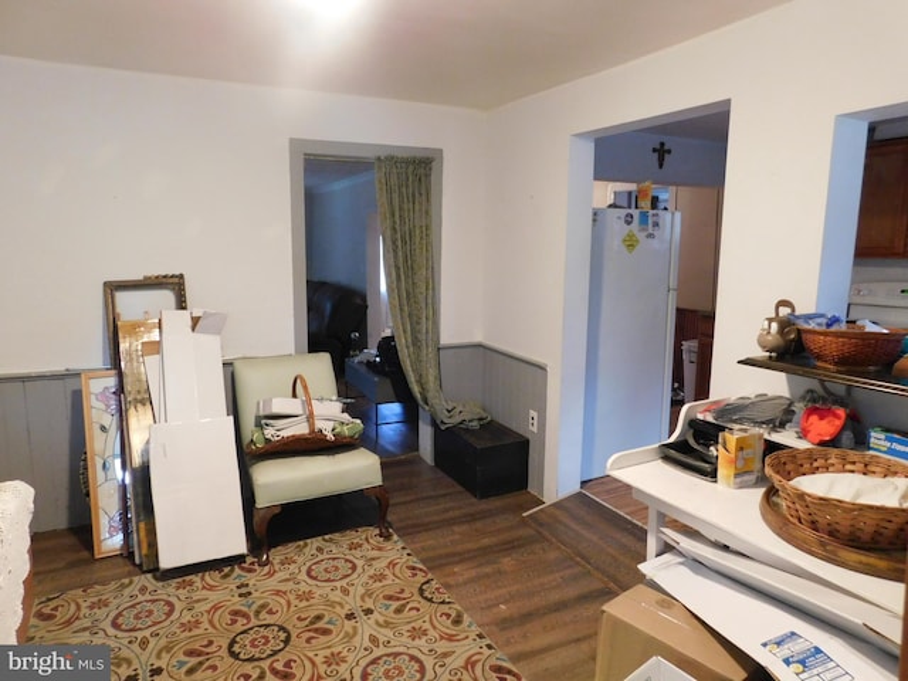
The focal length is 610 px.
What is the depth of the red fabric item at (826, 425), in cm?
186.8
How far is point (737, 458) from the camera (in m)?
1.880
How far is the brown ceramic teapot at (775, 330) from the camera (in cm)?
197.4
